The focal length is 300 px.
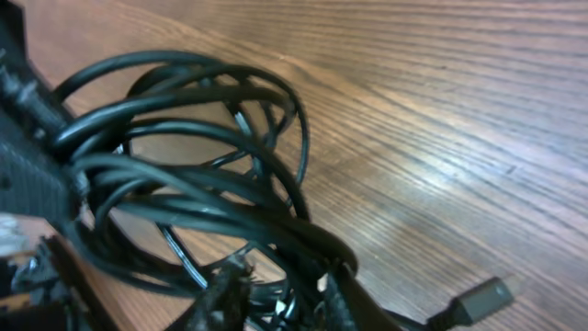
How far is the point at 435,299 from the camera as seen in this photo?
0.199 m

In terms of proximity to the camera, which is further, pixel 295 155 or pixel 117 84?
pixel 117 84

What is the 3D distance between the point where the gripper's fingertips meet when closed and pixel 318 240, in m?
0.014

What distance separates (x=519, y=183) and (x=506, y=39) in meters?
0.096

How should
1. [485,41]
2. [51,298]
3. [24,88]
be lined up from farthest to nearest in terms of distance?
[51,298], [485,41], [24,88]

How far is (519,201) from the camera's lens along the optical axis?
183 mm

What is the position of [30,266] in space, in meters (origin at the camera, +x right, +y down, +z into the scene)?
(-0.378, 0.148, 0.428)

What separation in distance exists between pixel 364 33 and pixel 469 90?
96 mm

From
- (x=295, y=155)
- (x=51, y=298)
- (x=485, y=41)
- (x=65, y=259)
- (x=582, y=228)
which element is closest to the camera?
(x=582, y=228)

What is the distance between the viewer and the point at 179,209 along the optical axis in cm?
8.5

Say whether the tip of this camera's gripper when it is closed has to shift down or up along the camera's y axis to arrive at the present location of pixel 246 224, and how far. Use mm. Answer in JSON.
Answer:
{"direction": "up", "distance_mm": 18}

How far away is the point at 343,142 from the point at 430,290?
0.124 m

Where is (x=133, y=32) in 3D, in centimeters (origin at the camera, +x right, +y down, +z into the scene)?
(-22.4, -18.7, 41.9)

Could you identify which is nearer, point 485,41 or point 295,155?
point 485,41

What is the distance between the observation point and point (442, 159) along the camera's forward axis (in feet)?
0.680

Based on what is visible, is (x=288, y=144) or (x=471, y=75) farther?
(x=288, y=144)

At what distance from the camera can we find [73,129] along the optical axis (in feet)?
0.250

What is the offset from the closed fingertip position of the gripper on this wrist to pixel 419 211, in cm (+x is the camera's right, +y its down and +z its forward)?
(9.1, -0.1, 11.6)

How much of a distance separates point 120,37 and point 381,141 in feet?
1.366

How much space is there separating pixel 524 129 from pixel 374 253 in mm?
128

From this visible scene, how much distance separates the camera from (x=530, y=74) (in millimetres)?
188

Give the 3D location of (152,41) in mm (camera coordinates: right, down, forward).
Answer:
(-184, -162, 393)

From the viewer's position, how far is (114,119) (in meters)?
0.080

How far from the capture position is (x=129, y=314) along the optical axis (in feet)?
1.156

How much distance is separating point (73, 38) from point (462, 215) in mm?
636

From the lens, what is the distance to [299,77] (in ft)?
0.897

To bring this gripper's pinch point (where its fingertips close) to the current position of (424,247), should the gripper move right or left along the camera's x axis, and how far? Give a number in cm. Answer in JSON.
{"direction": "right", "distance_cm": 9.3}
